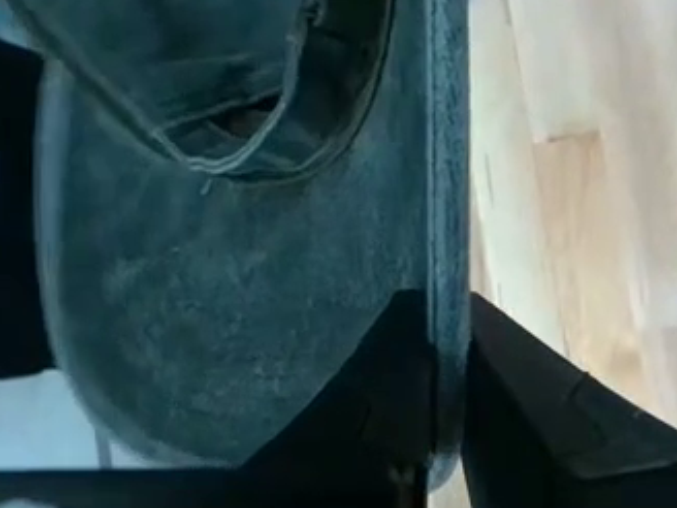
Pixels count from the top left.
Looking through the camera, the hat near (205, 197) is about 0.179 m away.
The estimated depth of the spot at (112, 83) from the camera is 0.188 m.
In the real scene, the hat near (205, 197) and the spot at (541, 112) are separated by 0.303 m, point to point.
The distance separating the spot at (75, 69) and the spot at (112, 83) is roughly 0.012 m.
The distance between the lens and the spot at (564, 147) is 0.414 m.
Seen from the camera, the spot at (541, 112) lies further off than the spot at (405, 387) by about 0.348 m.
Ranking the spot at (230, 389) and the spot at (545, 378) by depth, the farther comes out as the spot at (230, 389).
